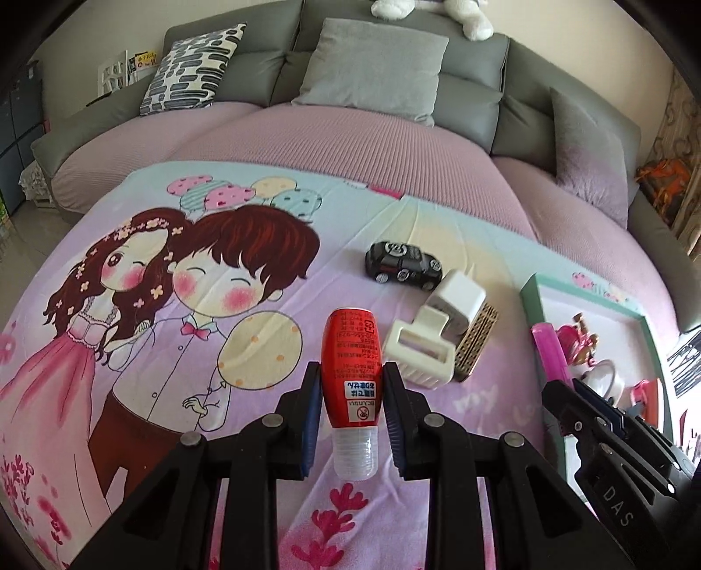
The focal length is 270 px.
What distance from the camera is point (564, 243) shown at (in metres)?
0.395

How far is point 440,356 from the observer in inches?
7.20

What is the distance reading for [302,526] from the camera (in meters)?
0.117

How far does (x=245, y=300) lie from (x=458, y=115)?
0.859m

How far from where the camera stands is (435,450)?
68mm

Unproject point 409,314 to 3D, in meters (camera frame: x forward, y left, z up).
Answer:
(0.220, -0.050, -0.010)

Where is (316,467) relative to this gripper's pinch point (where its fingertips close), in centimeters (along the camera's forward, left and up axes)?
(1.2, 2.0, -6.7)

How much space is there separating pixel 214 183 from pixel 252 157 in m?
0.125

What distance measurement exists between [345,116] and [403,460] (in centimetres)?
69.4

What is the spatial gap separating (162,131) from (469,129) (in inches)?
36.86

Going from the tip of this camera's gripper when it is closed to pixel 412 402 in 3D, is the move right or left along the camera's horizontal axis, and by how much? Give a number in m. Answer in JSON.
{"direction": "right", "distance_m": 0.023}

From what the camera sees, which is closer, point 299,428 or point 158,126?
point 299,428

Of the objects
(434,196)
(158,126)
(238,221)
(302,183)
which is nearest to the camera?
(238,221)

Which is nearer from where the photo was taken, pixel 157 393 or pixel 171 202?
pixel 157 393

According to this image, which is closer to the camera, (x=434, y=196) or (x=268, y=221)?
(x=268, y=221)

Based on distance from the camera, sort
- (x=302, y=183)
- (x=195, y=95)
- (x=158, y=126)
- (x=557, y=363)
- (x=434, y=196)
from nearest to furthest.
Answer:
(x=557, y=363)
(x=302, y=183)
(x=434, y=196)
(x=158, y=126)
(x=195, y=95)

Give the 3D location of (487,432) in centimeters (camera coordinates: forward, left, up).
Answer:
(16.7, -10.4, -9.8)

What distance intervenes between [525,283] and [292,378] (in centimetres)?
27.2

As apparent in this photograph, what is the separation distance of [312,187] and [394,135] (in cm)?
32.3

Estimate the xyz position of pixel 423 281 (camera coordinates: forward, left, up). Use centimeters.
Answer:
(23.5, -6.7, 1.8)

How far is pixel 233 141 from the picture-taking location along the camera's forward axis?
1.402ft

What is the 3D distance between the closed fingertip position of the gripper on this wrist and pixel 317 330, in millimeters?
75

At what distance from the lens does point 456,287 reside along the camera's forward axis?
21.4 centimetres

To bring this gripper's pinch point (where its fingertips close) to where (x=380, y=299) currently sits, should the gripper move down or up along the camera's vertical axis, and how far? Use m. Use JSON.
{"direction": "up", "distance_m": 0.037}

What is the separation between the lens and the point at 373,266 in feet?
0.749

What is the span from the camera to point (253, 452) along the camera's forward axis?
2.47 inches

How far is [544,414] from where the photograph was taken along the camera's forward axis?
0.172m
